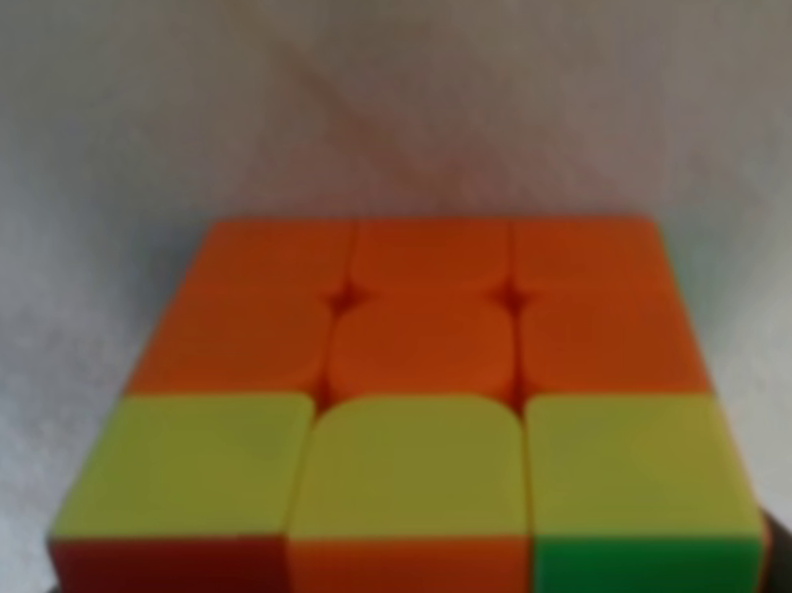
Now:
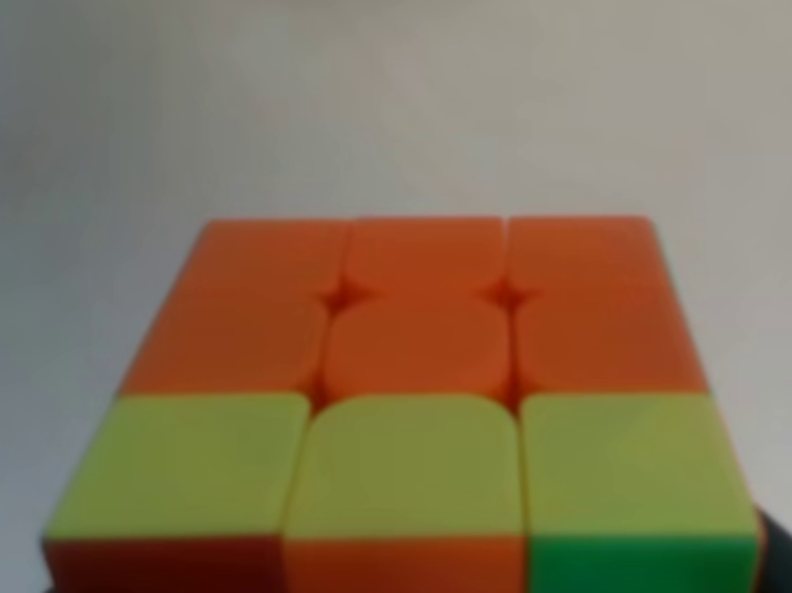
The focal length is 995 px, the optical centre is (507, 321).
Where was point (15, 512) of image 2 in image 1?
out of view
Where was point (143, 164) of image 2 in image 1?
out of view
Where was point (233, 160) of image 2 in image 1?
out of view
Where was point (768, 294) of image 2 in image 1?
out of view
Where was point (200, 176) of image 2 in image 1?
out of view
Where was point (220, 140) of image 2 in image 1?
out of view
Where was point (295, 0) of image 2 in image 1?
out of view
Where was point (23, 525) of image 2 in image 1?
out of view
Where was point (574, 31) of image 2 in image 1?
out of view
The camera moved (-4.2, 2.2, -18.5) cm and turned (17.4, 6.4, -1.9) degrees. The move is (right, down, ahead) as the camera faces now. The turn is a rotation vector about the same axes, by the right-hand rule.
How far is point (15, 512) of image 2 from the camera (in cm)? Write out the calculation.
Match in image 1: out of view, so can't triangulate
Depth by eye ≈ 29.8 cm
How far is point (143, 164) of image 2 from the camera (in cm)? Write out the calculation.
Match in image 1: out of view, so can't triangulate
Depth by eye ≈ 27.7 cm
